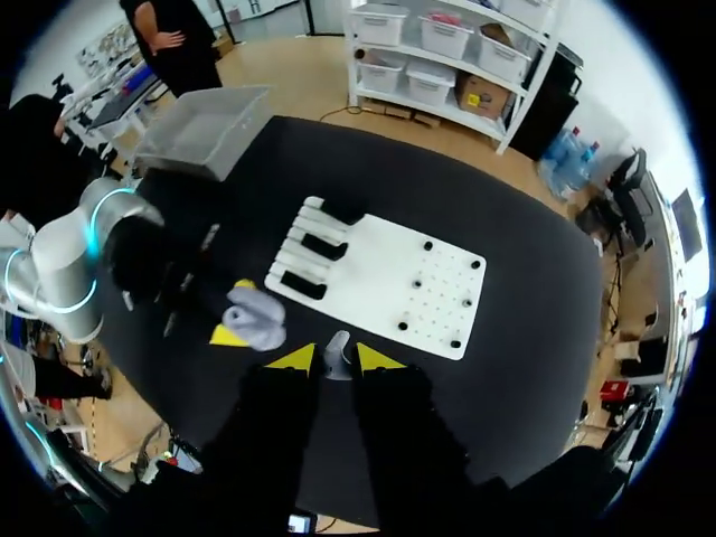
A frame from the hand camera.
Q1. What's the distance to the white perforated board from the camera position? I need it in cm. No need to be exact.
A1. about 31 cm

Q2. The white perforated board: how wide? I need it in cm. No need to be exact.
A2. about 16 cm

